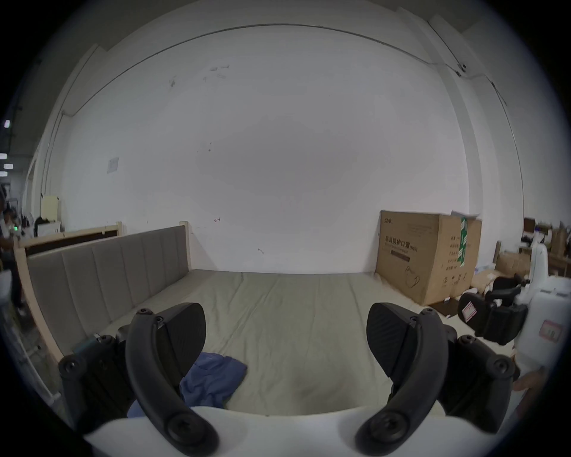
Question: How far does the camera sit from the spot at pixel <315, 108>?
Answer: roughly 109.7 centimeters

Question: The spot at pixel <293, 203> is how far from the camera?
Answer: roughly 118.2 centimeters

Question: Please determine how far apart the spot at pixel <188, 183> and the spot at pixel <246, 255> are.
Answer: roughly 72.3 centimeters

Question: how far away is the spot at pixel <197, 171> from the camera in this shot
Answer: roughly 114.0 centimeters

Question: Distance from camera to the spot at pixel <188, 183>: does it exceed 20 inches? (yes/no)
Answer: yes

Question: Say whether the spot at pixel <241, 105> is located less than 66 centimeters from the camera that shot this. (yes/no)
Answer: no

